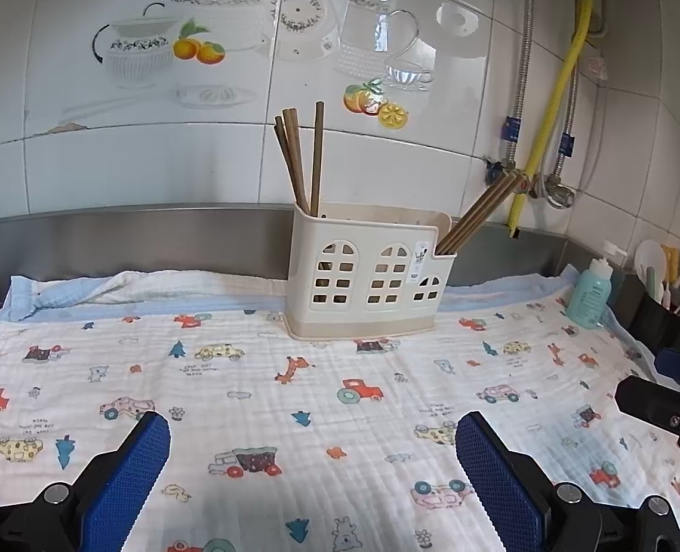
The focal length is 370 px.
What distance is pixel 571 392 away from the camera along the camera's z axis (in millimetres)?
383

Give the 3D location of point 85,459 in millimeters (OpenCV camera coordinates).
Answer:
(-193, 136, 204)

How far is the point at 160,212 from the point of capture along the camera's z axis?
41.7 cm

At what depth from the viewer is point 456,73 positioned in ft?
1.60

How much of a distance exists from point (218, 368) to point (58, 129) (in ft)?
1.21

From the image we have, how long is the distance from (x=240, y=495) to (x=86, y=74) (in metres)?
0.49

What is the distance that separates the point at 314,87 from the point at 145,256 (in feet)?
1.02

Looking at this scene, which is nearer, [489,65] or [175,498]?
[175,498]

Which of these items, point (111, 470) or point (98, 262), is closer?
point (111, 470)

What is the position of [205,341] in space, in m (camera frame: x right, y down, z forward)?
(-0.144, 0.069, 0.370)

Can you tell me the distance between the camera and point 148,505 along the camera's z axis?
0.621 ft

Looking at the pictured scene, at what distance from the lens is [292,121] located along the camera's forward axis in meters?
0.35

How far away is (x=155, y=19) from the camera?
32.8 centimetres

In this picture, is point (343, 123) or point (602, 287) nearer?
point (343, 123)

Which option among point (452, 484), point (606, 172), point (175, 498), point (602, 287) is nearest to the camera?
point (175, 498)

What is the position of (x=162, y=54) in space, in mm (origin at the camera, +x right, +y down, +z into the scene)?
(-207, -279, 353)

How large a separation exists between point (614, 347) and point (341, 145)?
57.2 cm

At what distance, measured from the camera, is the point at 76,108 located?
338 millimetres

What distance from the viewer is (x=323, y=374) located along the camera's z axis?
358mm

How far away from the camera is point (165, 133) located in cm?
39.9

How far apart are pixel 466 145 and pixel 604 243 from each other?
305 millimetres

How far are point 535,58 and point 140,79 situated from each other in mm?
629

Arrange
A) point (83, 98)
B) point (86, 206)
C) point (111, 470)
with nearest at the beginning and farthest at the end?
point (111, 470), point (83, 98), point (86, 206)
